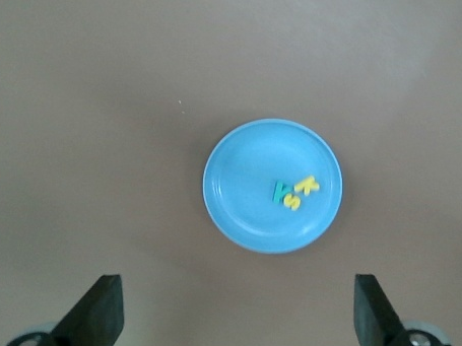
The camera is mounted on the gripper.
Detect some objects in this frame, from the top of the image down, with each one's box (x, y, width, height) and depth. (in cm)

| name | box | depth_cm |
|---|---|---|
| blue plate | [203, 120, 139, 134] | 58.3 |
| yellow letter | [293, 176, 27, 20] | 57.9 |
| yellow letter | [283, 194, 18, 17] | 57.9 |

